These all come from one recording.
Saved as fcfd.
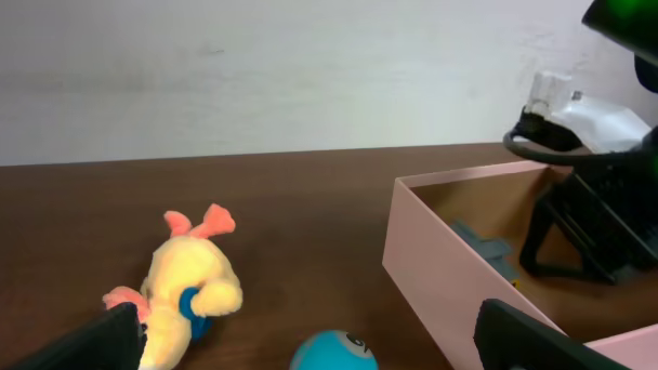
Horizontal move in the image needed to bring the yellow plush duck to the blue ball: right.
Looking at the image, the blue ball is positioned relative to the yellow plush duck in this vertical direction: down.
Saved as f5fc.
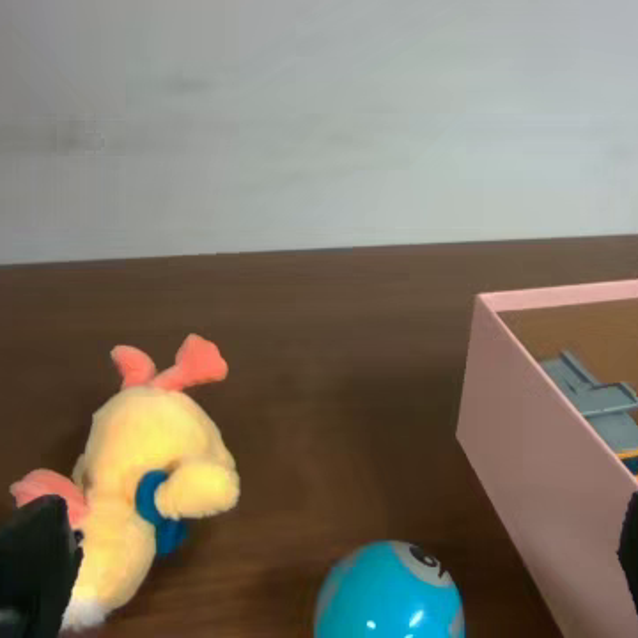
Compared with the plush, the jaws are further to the right in the image.
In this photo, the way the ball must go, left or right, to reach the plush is left.
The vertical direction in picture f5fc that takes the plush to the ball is down.
